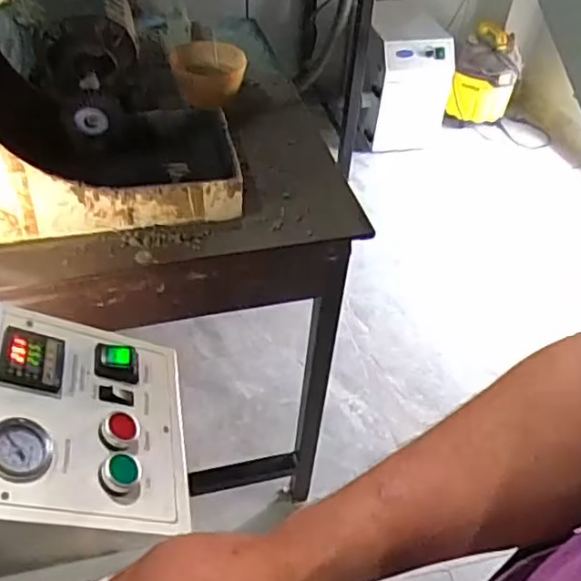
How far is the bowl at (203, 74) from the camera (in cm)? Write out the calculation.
Edge pixels: (169, 63), (247, 63)
Physical size ~ 12.7 cm
Size in pixels = 247 - 169 = 78 px
Focal length ~ 620 px
Distance from the camera = focal length * physical size / size in pixels = 620 * 12.7 / 78 = 100.9 cm
